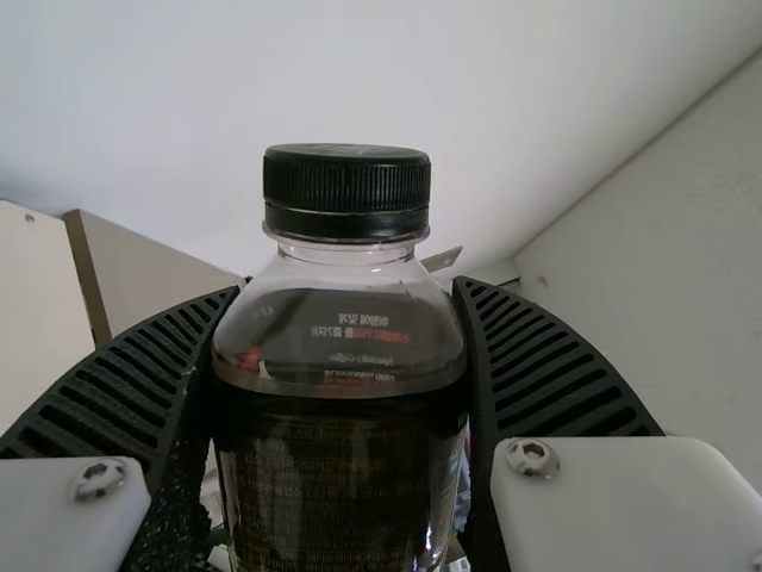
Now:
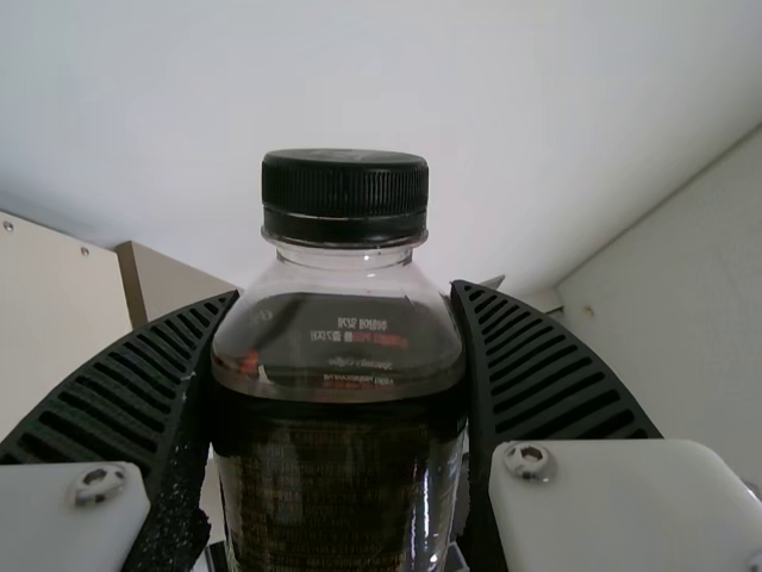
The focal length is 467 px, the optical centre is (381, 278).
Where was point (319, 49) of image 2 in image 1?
[261, 19]
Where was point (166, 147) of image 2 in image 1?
[110, 114]
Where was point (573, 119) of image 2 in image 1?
[517, 93]
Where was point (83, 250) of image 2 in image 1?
[28, 218]
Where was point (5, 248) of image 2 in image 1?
out of view
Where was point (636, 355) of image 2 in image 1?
[585, 322]
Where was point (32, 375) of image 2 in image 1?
out of view
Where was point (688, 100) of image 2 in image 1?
[626, 76]
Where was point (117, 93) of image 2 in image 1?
[55, 58]
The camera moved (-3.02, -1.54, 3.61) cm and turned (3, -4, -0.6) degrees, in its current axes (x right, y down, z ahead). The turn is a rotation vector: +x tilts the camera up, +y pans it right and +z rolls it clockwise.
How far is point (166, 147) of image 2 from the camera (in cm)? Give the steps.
Match in image 1: (110, 114)
Lens distortion: small
With the camera's turn undone = (110, 114) rotated by (-3, 4, 0.6) degrees = (157, 144)
Disparity in x = 157 − 166 = -9 px, too small to triangulate
Depth ≈ 63.6 cm
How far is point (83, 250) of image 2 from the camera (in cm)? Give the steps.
Match in image 1: (28, 218)
Lens distortion: small
With the camera's turn undone = (28, 218) rotated by (-3, 4, 0.6) degrees = (79, 242)
Disparity in y = 242 − 250 = -8 px, too small to triangulate
Depth ≈ 74.3 cm
